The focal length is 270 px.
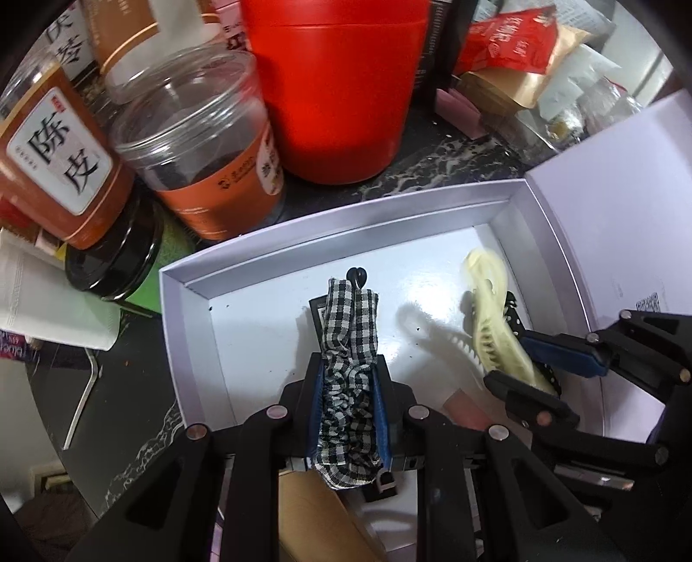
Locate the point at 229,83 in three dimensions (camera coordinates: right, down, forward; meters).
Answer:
(-0.051, -0.092, 0.081)

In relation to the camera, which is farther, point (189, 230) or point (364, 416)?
point (189, 230)

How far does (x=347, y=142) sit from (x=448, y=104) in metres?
0.137

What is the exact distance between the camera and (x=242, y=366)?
15.1 centimetres

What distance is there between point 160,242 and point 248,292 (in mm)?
65

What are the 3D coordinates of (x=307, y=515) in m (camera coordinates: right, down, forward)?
(-0.019, 0.111, 0.095)

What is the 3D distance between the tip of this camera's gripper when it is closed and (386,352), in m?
0.036

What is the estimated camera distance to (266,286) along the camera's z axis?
16.4 centimetres

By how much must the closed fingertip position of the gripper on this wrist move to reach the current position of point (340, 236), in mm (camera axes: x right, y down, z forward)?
(-2, -65, 9)

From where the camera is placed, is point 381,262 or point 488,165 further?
point 488,165

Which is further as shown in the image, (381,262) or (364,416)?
(381,262)

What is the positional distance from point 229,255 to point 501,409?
0.192m

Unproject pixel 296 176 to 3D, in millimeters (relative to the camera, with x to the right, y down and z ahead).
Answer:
(-36, -87, 184)

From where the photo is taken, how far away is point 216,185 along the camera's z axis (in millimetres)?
114

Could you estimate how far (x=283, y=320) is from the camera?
159 mm

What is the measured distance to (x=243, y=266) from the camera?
0.137 metres

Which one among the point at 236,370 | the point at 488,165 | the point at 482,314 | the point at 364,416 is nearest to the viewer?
the point at 364,416

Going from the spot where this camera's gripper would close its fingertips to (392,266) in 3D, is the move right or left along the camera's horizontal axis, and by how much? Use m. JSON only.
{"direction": "right", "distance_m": 0.031}

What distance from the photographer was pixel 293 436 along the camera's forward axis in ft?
0.232

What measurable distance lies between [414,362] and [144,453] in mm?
217

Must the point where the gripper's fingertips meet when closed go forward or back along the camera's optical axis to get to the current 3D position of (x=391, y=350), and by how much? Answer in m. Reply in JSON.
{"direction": "forward", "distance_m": 0.025}

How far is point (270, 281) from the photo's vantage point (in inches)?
6.48

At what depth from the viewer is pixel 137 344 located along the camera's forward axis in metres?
0.156

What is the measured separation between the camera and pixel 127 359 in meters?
0.152

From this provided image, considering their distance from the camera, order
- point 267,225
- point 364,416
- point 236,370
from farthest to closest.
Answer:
1. point 267,225
2. point 236,370
3. point 364,416
